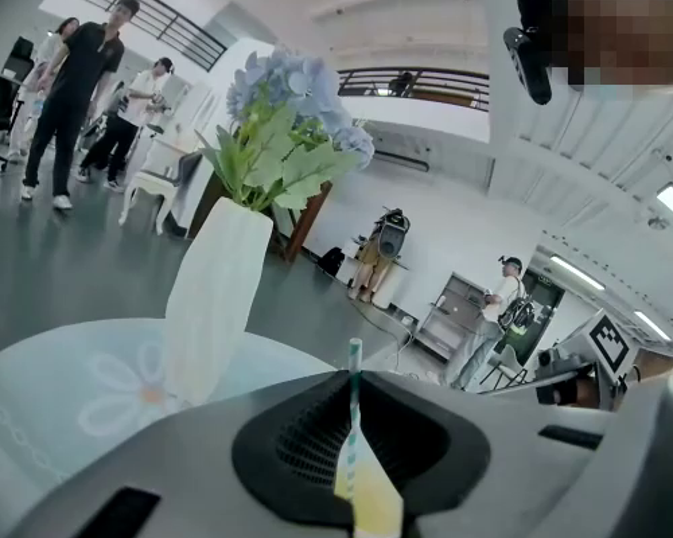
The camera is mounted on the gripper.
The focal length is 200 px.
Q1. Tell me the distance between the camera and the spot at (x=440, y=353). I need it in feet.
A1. 8.3 feet or so.

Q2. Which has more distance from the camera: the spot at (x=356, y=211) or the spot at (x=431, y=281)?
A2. The spot at (x=356, y=211).

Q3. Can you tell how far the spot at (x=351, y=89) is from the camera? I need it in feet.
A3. 9.4 feet or so.

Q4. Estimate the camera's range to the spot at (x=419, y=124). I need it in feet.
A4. Close to 6.6 feet.

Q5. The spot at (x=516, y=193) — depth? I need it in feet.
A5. Looks like 7.3 feet.

